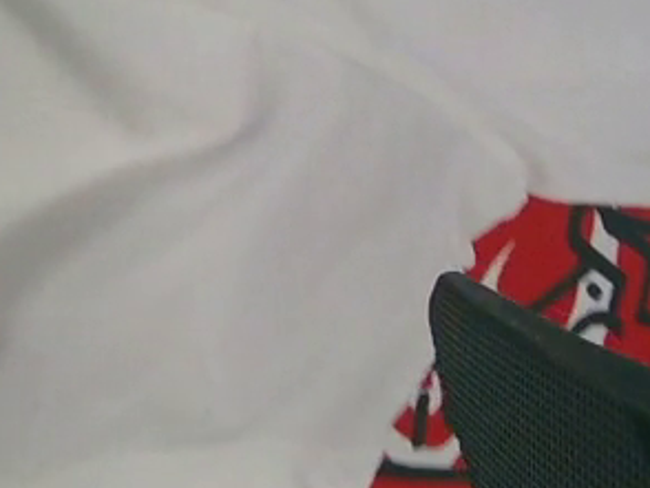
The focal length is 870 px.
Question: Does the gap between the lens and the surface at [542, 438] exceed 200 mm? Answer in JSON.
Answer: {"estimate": false}

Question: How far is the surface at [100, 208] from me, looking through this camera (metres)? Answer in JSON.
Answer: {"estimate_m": 0.270}

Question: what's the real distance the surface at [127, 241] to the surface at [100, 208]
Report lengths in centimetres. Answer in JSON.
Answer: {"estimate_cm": 1.4}

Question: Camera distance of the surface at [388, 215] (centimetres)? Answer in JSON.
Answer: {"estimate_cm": 32.9}

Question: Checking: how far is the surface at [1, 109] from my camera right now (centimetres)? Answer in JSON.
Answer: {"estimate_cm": 24.8}

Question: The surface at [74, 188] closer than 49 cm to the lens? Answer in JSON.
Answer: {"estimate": true}

